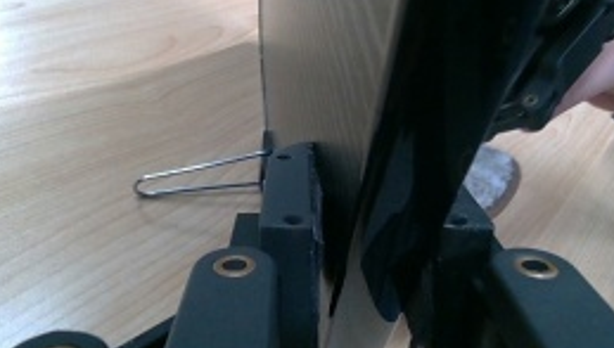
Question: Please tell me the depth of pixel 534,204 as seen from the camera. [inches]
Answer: 15.5 inches

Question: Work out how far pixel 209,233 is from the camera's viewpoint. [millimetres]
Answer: 266 millimetres

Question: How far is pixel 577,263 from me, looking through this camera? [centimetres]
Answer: 36.7 centimetres

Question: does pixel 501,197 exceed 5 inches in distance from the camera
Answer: Yes

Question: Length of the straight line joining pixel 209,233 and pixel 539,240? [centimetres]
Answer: 23.9 centimetres

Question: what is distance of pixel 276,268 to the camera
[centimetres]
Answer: 7.6 centimetres

